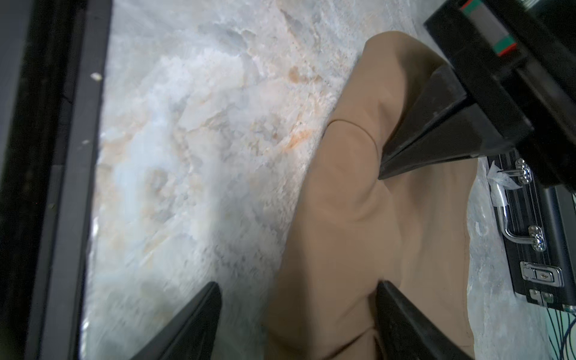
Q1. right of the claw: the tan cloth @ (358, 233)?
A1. yes

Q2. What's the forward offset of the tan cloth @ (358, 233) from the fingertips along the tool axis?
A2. about 2.7 cm

